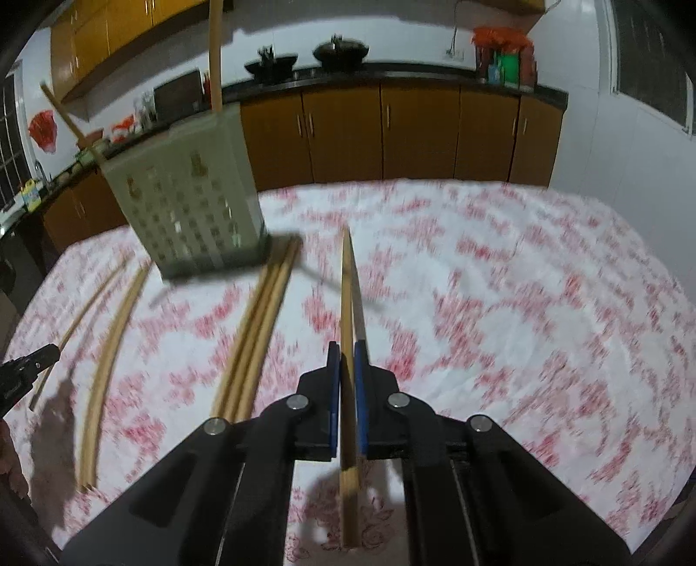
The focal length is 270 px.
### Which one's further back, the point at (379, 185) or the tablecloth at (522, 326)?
The point at (379, 185)

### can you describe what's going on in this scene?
a dark gripper is reaching over a table with a white and red patterned cover, with a thin wooden stick between its jaws. more sticks lie on the table near a pale greenish holder with holes in its sides, which has a couple of sticks standing in it. behind the table is a kitchen with wooden cabinets, a dark counter and some pots on top.

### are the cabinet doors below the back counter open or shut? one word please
shut

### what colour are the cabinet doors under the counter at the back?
brown

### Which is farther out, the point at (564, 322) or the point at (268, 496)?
The point at (564, 322)

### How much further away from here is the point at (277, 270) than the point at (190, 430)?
10.2 centimeters

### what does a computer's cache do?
it keeps recently or often used data close at hand so it can be fetched faster.

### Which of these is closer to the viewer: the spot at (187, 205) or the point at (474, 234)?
The spot at (187, 205)

